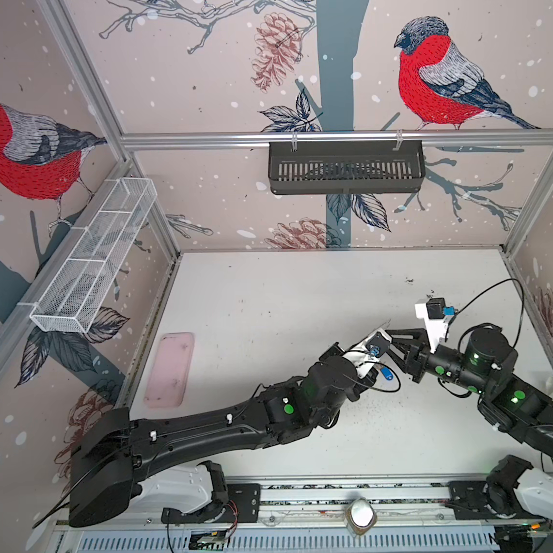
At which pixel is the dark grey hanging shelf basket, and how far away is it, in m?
(295, 168), 0.973 m
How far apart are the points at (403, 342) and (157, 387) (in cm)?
65.6
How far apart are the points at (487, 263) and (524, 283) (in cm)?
13.9
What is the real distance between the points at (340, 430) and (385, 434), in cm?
10.6
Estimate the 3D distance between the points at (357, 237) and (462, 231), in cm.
36.5
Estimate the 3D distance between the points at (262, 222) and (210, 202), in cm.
18.3
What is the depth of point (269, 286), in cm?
115.1
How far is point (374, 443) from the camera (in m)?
0.832
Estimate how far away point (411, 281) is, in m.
1.151
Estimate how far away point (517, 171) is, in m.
1.056
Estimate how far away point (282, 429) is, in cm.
52.1
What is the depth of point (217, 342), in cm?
102.0
